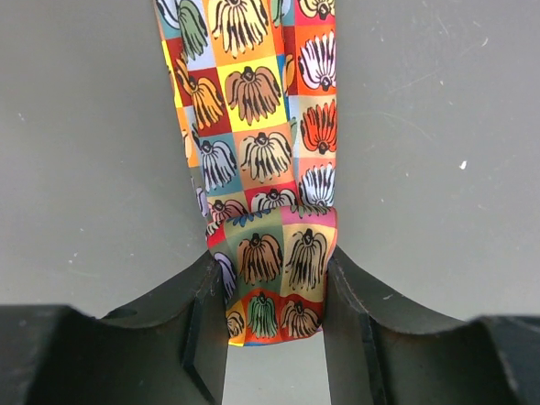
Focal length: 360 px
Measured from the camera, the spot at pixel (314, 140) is 13 cm away.
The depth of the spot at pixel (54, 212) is 14 cm.
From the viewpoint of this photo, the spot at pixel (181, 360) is 7 cm away.
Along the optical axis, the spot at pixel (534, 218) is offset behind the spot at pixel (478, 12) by 3 cm.
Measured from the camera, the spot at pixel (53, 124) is 13 cm away.
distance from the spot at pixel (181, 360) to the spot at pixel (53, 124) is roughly 11 cm
